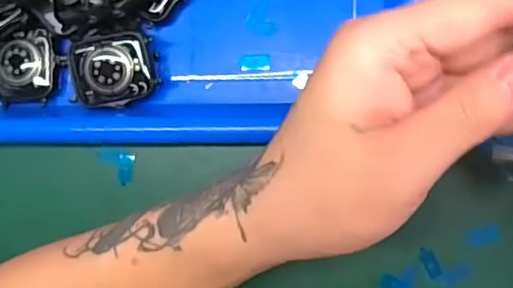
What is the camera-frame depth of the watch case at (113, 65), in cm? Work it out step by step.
Edge pixels: (70, 70), (157, 70)
Actual size across the view ≈ 4.5 cm
Size in the image = 157 - 70 = 87 px
Focal length ≈ 550 px
Distance = focal length × actual size / size in the image = 550 × 4.5 / 87 = 28.4 cm
